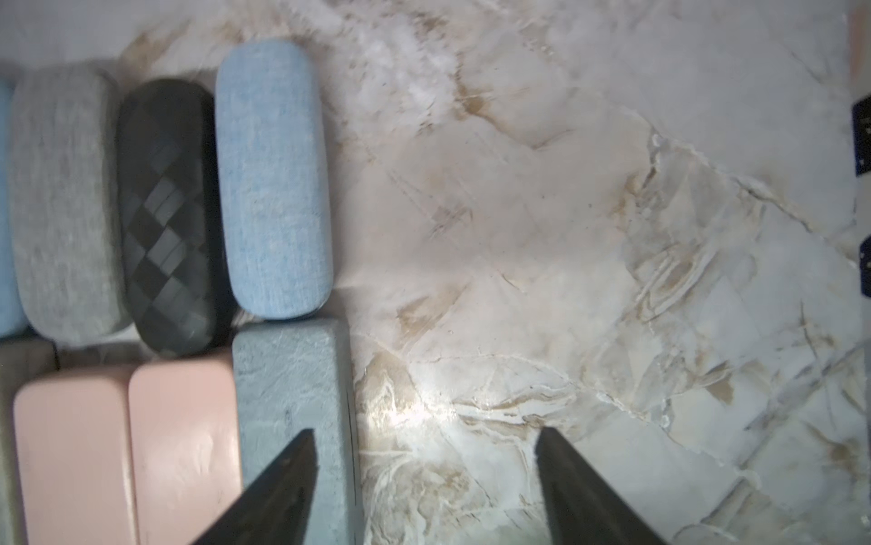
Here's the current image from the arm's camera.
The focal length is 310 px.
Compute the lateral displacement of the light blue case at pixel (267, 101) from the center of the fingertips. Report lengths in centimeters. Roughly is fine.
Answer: 10 centimeters to the left.
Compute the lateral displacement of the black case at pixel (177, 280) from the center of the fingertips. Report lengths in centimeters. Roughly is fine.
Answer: 15 centimeters to the left.
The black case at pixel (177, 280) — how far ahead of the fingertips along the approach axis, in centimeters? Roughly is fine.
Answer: Roughly 9 centimeters.
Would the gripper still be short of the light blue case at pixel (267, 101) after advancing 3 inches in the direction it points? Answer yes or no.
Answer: Yes.
